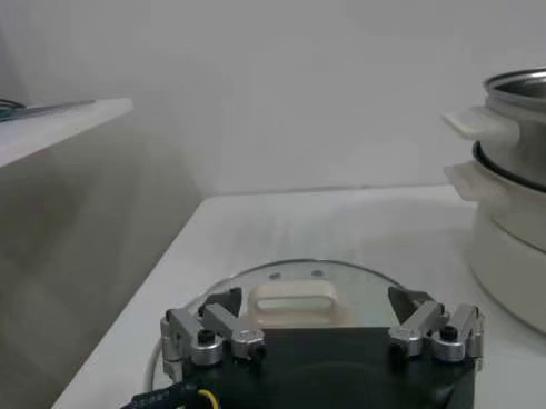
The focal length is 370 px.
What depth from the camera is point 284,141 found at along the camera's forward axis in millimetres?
678

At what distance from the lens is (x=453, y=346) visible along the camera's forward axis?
0.144m

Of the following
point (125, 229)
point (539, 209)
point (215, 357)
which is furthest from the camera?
point (125, 229)

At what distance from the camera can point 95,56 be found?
0.656 metres

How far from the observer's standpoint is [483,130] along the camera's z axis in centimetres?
31.1

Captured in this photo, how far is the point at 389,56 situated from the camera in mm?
594

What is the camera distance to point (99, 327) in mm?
928

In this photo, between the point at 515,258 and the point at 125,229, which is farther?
the point at 125,229

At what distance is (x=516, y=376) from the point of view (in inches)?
11.79

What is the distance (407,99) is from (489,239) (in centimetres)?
33.1

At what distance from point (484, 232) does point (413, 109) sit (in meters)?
0.314

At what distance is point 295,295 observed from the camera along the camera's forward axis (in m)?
0.332

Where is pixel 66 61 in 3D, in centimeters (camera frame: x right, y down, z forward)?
(-36.3, -25.1, 66.6)

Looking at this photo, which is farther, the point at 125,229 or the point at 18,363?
the point at 18,363

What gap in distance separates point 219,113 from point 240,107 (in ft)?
0.136

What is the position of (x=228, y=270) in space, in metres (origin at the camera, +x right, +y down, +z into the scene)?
(-0.059, 0.090, 0.501)

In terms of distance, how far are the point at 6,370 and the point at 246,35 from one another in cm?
109.2

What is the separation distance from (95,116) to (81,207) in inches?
13.97

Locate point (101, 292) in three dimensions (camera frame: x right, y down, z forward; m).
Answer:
(-0.400, 0.208, 0.879)

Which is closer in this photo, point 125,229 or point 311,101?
point 311,101

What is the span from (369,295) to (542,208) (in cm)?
19.5

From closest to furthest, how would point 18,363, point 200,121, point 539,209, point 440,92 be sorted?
point 539,209, point 440,92, point 200,121, point 18,363

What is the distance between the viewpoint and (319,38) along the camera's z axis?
597mm
